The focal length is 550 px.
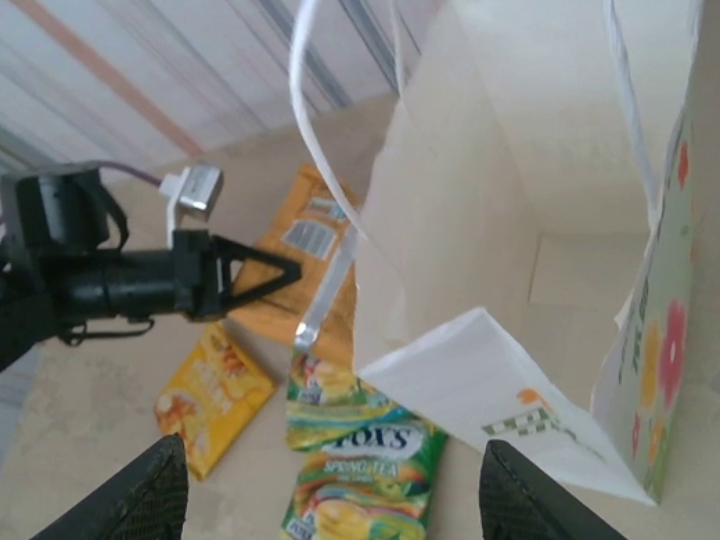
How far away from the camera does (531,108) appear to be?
35.4 cm

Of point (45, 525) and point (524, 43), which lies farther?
point (45, 525)

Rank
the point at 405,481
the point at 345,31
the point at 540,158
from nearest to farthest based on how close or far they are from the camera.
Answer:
the point at 540,158, the point at 405,481, the point at 345,31

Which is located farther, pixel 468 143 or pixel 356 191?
pixel 356 191

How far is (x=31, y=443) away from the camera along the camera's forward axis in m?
0.739

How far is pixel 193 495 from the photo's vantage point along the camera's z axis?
1.843ft

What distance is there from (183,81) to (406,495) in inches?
22.92

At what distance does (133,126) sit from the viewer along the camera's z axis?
809 millimetres

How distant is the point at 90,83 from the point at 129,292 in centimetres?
45.6

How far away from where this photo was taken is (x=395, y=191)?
26.7cm

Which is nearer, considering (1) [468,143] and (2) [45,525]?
(1) [468,143]

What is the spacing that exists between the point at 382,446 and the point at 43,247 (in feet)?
1.024

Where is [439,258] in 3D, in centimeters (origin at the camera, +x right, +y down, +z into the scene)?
(4.5, -0.7, 31.2)

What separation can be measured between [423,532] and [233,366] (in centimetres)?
27.4

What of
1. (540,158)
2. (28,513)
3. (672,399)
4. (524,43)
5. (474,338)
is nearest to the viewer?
(474,338)

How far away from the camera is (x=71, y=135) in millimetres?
842

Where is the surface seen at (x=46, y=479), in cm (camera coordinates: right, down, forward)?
(-41.5, 27.8, 69.0)

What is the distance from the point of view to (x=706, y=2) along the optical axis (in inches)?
20.75

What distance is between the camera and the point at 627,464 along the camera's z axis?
0.249 m

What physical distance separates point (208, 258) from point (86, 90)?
0.480 metres

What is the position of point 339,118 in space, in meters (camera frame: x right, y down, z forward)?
(-0.027, -0.198, 0.717)

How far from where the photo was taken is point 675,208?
0.916ft

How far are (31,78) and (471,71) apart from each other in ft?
2.234
